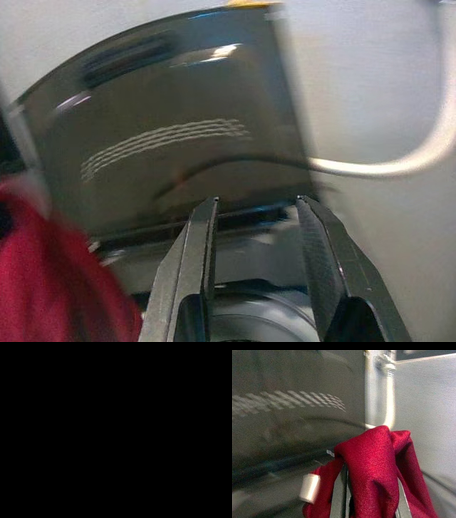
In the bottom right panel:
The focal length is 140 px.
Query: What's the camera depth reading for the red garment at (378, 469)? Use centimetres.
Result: 6.7cm
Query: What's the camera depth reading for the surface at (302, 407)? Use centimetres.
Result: 33.1cm
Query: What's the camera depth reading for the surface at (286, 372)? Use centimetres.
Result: 29.7cm
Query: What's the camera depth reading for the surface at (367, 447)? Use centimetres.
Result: 7.6cm
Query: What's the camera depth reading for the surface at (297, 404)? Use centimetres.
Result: 32.3cm
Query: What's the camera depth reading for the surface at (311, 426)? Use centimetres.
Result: 35.1cm
